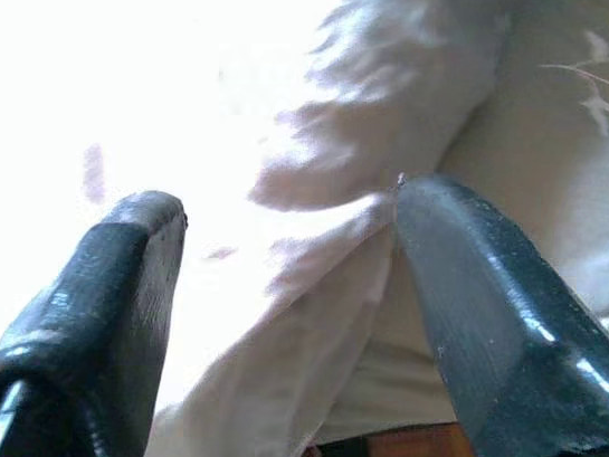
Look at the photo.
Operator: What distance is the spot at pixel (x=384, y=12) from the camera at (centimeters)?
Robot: 17.7 centimeters.
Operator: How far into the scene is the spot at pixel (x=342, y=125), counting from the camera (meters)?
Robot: 0.170 meters.
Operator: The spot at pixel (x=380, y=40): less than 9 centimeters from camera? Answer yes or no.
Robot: No.
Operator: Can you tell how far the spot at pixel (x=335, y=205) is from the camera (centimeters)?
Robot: 17.0 centimeters.
